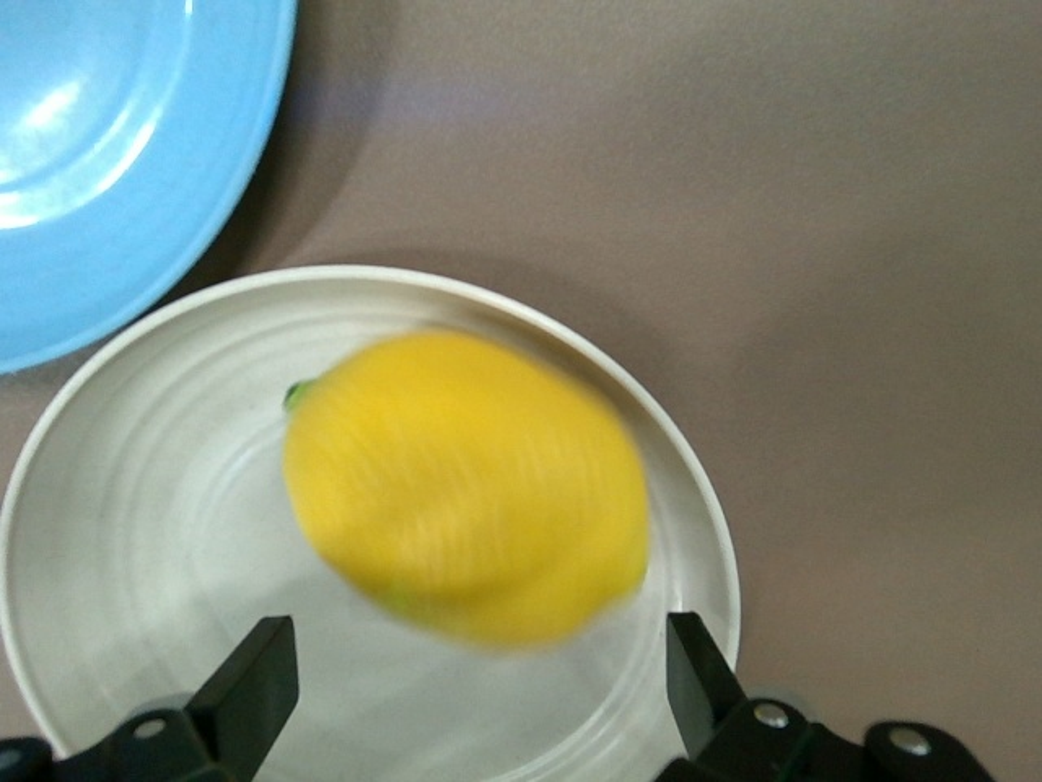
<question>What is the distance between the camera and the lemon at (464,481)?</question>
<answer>14.4 centimetres</answer>
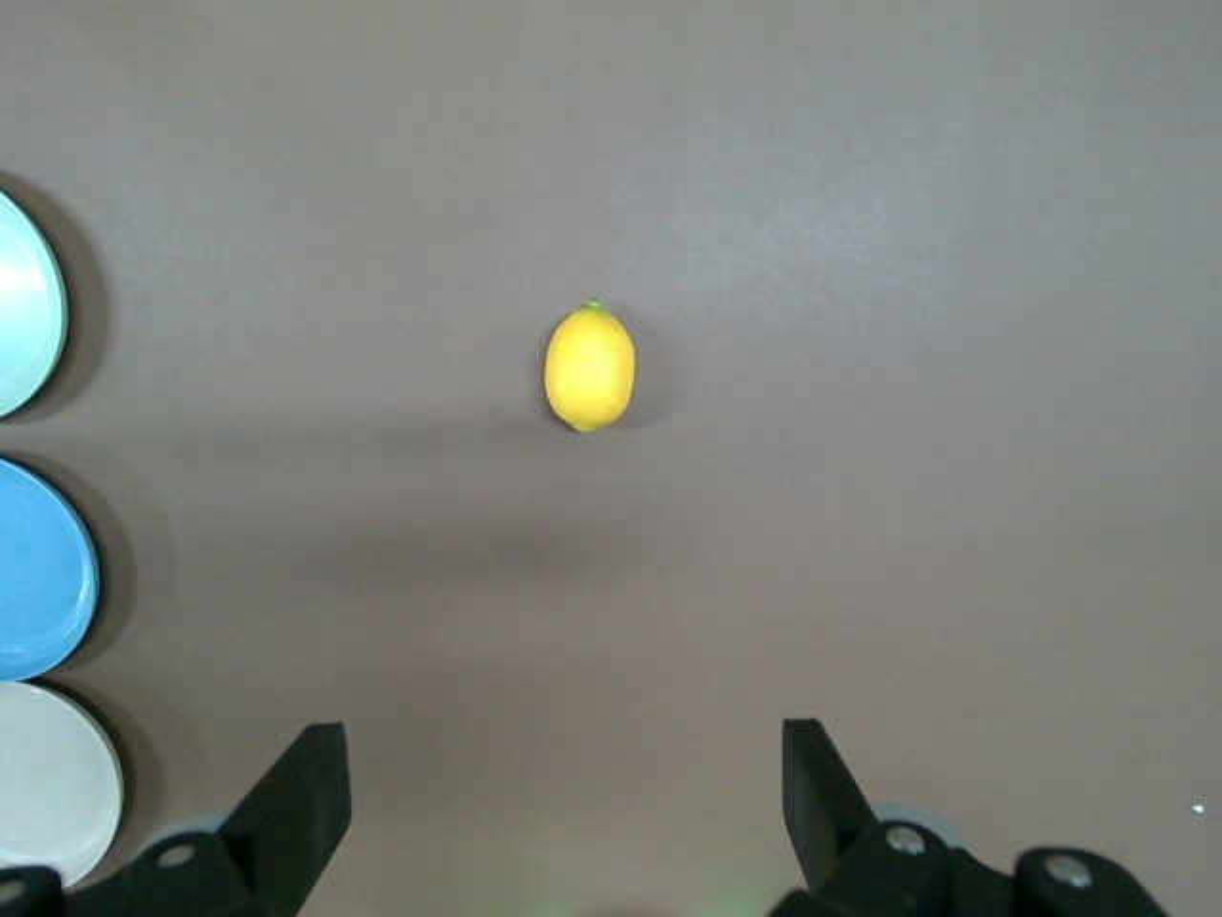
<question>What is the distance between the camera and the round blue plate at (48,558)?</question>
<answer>59.1 centimetres</answer>
